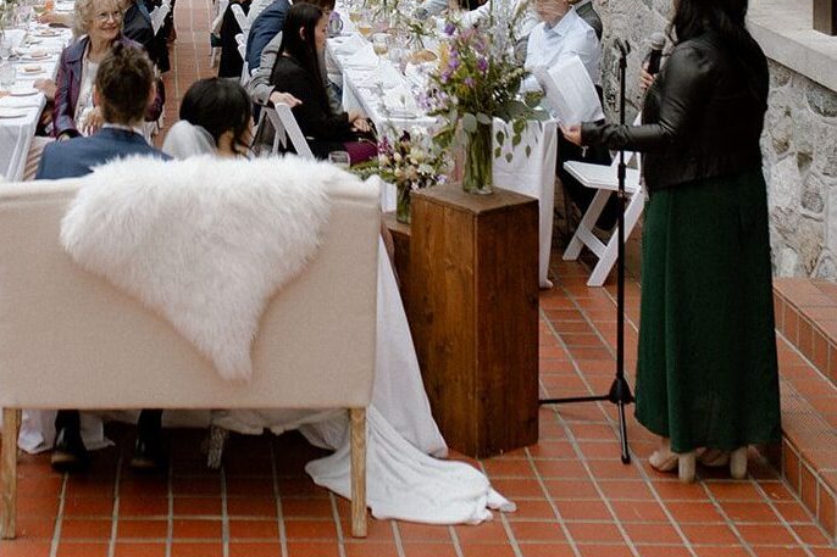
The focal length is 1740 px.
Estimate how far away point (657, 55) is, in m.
5.008
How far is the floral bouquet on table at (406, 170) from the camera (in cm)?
552.0
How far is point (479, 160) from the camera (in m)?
5.305
